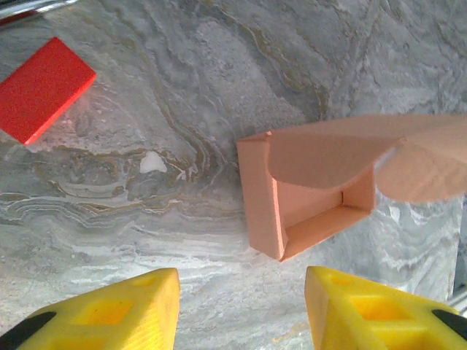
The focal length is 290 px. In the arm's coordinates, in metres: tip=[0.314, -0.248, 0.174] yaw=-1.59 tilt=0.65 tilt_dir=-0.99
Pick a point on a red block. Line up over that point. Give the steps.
Red block: at (44, 90)
Where the gripper would land: (135, 203)
Gap right in the image ~ -0.056 m
Gap up in the image ~ 0.078 m
Image right, in the arm's axes = (cos(yaw), sin(yaw)) = (cos(-1.59), sin(-1.59)) = (-0.019, -1.000)
Image up, in the arm's axes = (-sin(yaw), cos(yaw)) = (1.000, -0.019)
Move = gap right * image right + gap up * image up = -0.056 * (-0.019, -1.000) + 0.078 * (1.000, -0.019) = (0.079, 0.055) m
New position = tip + move = (0.314, -0.248) + (0.079, 0.055) = (0.393, -0.193) m
Length of the move = sqrt(0.079**2 + 0.055**2) = 0.096 m
Lined up already (within 0.02 m)? 0.096 >= 0.02, so no
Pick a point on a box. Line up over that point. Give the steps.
Box: at (306, 200)
Where the gripper would land: (135, 203)
Gap right in the image ~ 0.179 m
Gap up in the image ~ -0.016 m
Image right, in the arm's axes = (cos(yaw), sin(yaw)) = (cos(-1.59), sin(-1.59)) = (-0.019, -1.000)
Image up, in the arm's axes = (-sin(yaw), cos(yaw)) = (1.000, -0.019)
Move = gap right * image right + gap up * image up = 0.179 * (-0.019, -1.000) + (-0.016) * (1.000, -0.019) = (-0.019, -0.179) m
New position = tip + move = (0.314, -0.248) + (-0.019, -0.179) = (0.295, -0.427) m
Length of the move = sqrt((-0.019)**2 + (-0.179)**2) = 0.180 m
Lined up already (within 0.02 m)? 0.180 >= 0.02, so no
